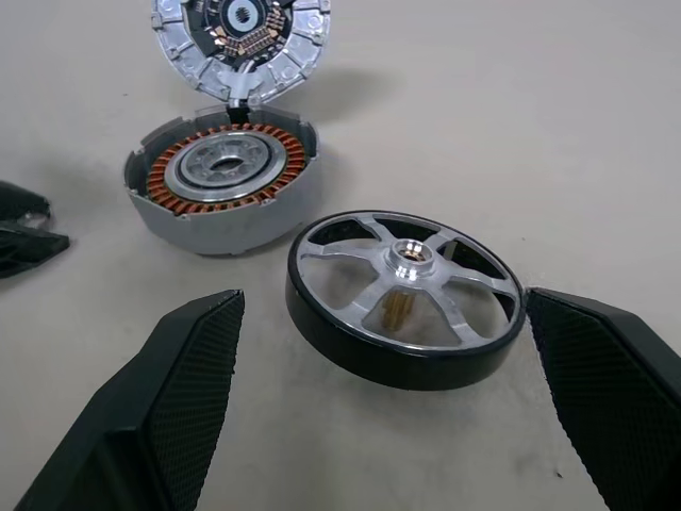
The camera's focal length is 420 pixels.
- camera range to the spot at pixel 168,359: 0.07m.
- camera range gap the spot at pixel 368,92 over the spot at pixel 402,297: 0.12m.
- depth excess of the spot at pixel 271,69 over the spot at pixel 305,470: 0.10m.
